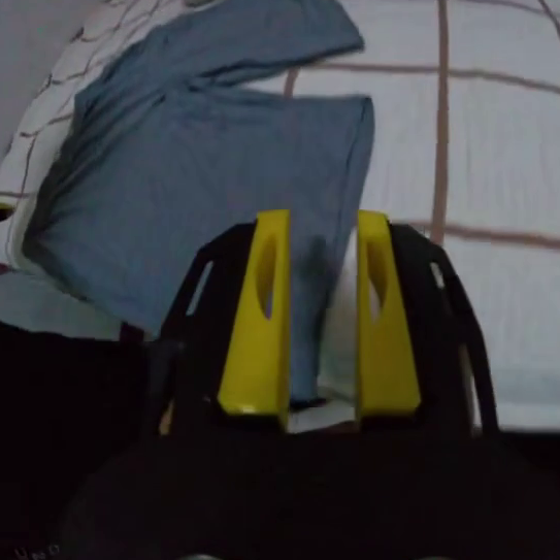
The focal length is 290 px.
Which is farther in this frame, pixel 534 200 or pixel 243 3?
pixel 243 3

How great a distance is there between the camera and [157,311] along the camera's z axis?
37.6 cm

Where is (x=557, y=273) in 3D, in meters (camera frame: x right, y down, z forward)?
(0.269, 0.000, 0.199)

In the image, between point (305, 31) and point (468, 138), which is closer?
point (468, 138)

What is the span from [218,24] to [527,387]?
2.453ft

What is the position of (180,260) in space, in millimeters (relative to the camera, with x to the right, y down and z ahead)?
(-126, -23, 358)

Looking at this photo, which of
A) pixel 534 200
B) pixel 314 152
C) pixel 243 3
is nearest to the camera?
pixel 534 200

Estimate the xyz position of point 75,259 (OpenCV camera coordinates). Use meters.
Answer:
(-0.358, -0.028, 0.441)

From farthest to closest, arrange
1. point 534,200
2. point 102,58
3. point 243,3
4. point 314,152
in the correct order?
point 102,58
point 243,3
point 314,152
point 534,200

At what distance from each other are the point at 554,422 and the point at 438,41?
50.2 cm

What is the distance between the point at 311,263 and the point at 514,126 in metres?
0.287

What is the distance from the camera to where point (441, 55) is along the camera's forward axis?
10.68 inches

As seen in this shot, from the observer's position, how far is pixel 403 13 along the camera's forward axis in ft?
0.990

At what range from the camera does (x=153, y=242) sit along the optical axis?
0.379 m

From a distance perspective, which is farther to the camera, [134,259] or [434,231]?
[134,259]

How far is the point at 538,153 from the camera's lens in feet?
0.703

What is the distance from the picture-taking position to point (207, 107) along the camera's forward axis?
14.89 inches

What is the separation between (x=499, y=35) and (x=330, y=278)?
434 millimetres

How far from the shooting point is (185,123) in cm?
39.3

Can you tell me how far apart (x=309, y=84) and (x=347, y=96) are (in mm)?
63

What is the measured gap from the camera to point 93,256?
1.388ft

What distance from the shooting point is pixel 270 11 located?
0.388 meters

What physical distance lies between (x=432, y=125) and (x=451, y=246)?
5.81 inches
